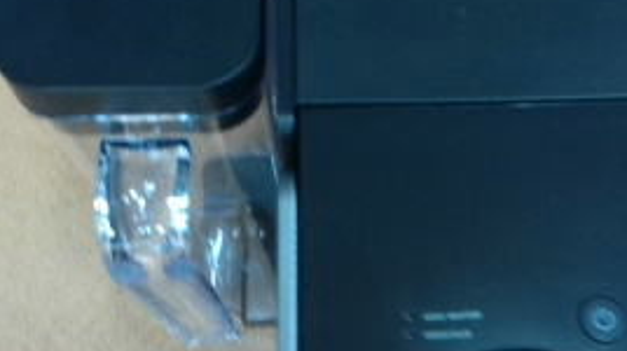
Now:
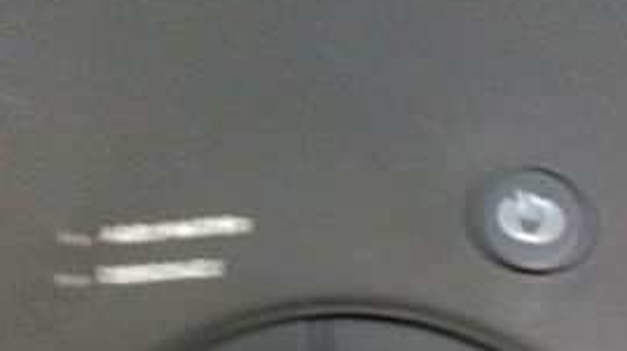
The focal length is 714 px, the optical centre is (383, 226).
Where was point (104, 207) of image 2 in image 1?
[417, 302]
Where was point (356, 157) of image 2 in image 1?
[527, 286]
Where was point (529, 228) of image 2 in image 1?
[602, 323]
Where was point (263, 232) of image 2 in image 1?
[489, 318]
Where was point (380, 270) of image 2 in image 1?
[540, 338]
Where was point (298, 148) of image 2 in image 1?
[501, 280]
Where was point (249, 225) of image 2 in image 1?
[482, 315]
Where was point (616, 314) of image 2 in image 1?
out of view
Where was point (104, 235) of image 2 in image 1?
[419, 315]
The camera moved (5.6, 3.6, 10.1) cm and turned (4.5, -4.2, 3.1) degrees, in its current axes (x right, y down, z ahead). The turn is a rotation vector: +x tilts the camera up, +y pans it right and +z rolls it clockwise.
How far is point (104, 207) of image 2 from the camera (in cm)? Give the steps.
In image 1: (417, 302)
Lens distortion: small
With the camera's turn undone = (417, 302) rotated by (-4.5, 4.2, -3.1) degrees = (476, 357)
Shift in x = 476 - 104 = 372 px
Pixels from centre = 476 - 383 = 93 px
Depth = (focal length · move right - pixels from centre · move ahead) / shift = (714 · 5.6 - 93 · 10.1) / 372 = (3998.4 - 939.3) / 372 = 3059.1 / 372 = 8.2 cm
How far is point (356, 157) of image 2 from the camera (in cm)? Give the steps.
In image 1: (527, 286)
Lens distortion: small
With the camera's turn undone = (527, 286) rotated by (-4.5, 4.2, -3.1) degrees = (589, 335)
Shift in x = 589 - 356 = 233 px
Pixels from centre = 589 - 383 = 206 px
Depth = (focal length · move right - pixels from centre · move ahead) / shift = (714 · 5.6 - 206 · 10.1) / 233 = (3998.4 - 2080.6) / 233 = 1917.8 / 233 = 8.2 cm
